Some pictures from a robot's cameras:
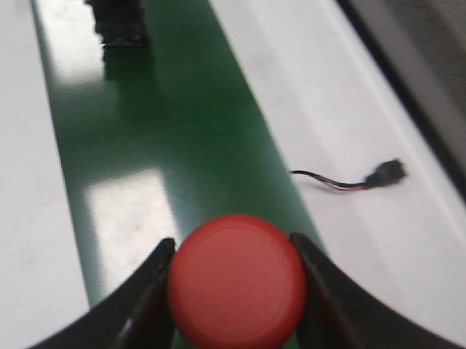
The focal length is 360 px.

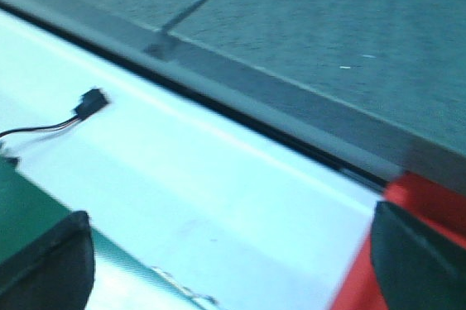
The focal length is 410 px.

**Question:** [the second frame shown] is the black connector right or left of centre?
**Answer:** Left

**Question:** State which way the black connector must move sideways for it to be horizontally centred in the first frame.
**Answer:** Left

